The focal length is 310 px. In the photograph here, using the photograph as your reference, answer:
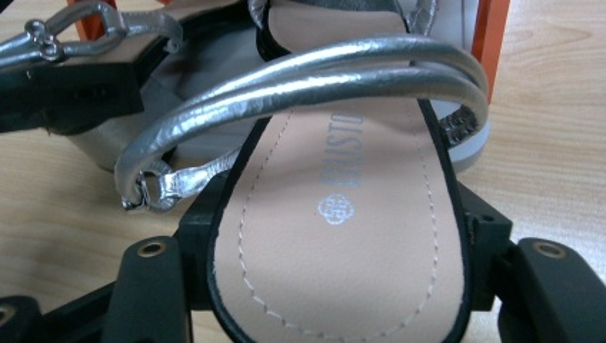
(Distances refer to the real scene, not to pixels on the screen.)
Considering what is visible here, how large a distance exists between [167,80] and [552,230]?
0.758 ft

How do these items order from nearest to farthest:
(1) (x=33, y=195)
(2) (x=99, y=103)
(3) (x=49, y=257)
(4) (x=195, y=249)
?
1. (4) (x=195, y=249)
2. (2) (x=99, y=103)
3. (3) (x=49, y=257)
4. (1) (x=33, y=195)

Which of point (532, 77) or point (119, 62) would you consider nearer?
point (119, 62)

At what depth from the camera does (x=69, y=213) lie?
0.192 m

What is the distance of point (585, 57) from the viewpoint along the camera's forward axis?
0.156 metres

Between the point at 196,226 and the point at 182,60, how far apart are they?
0.634 ft

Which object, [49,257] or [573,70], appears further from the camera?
[49,257]

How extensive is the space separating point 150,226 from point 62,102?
0.256ft

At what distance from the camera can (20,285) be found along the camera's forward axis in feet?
0.574

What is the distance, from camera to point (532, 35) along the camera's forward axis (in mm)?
171

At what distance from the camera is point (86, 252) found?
0.175 metres

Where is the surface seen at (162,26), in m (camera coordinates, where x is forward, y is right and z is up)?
(0.143, -0.065, 0.067)

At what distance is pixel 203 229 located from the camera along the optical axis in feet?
0.208

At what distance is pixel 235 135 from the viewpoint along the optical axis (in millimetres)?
174

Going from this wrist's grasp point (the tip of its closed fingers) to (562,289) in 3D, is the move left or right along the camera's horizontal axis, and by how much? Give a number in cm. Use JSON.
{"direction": "right", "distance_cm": 3.4}

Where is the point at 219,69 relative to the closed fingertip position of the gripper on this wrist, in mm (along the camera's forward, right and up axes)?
(96, -64, 75)

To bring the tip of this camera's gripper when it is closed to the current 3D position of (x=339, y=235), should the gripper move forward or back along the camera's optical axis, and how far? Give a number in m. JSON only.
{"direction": "back", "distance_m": 0.052}

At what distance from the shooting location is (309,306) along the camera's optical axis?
2.10 inches

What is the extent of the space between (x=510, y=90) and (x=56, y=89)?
20.6cm

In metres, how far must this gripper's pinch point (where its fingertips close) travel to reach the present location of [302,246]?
0.054

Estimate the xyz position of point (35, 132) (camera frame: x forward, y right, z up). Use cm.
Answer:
(24.1, -20.9, 3.0)

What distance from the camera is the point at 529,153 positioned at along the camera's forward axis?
0.140 metres

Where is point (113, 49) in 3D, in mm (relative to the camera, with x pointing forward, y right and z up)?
(139, -85, 55)

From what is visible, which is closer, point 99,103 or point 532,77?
point 99,103

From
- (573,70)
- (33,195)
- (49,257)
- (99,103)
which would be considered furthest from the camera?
(33,195)

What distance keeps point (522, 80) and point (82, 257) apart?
256 millimetres

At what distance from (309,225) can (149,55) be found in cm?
13.7
